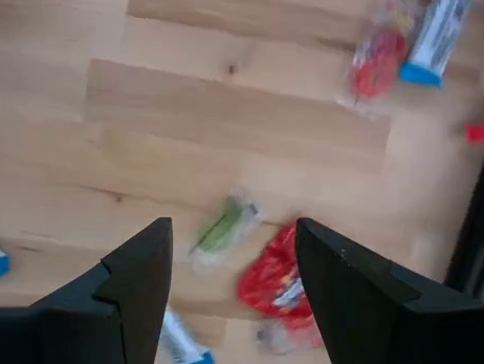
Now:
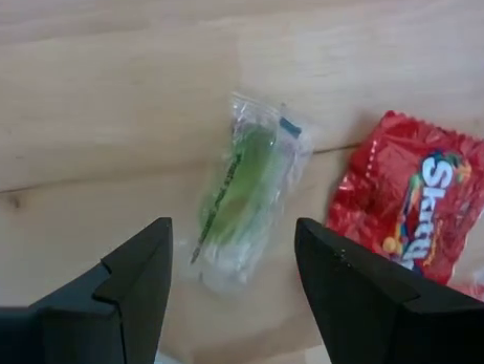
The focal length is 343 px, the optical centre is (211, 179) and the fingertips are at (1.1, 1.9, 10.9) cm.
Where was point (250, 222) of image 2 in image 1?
[221, 245]
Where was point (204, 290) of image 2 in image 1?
[189, 268]
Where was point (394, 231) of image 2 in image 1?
[289, 273]
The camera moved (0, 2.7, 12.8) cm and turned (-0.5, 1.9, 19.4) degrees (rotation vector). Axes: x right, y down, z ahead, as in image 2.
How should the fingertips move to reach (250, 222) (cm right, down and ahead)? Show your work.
In image 1: (221, 245)
Lens distortion: small
Corrected for the turn = (221, 245) rotated by (0.5, -1.9, -19.4) degrees = (231, 237)
Disparity in x = 231 - 250 = -19 px
Pixels from centre = 231 - 211 = 20 px
Depth = (focal length * move right - pixels from centre * move ahead) / disparity = (343 * 0 - 20 * 12.8) / (-19) = (0 - 256) / (-19) = -256 / (-19) = 13.5 cm
Right of the camera = (x - centre x) * depth / focal length = (250 - 211) * 13.5 / 343 = 1.5 cm
Down from the camera = (y - centre y) * depth / focal length = (222 - 179) * 13.5 / 343 = 1.7 cm
Offset = (right, down, depth) - fingertips = (1.5, 1.7, 13.5) - (1.1, 1.9, 10.9) = (0.4, -0.2, 2.6) cm
Would closing now pinch that exact spot? no
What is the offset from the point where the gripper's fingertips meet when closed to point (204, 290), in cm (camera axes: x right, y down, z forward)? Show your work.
In image 1: (189, 268)
Lens distortion: small, but the parallax is too slight for a reliable depth
Depth by eye ≈ 12.9 cm
Right of the camera = (x - centre x) * depth / focal length = (204 - 211) * 12.9 / 343 = -0.3 cm
Down from the camera = (y - centre y) * depth / focal length = (290 - 179) * 12.9 / 343 = 4.2 cm
Offset = (right, down, depth) - fingertips = (-0.3, 4.2, 12.9) - (1.1, 1.9, 10.9) = (-1.4, 2.3, 2.0) cm
Would closing now pinch that exact spot? no
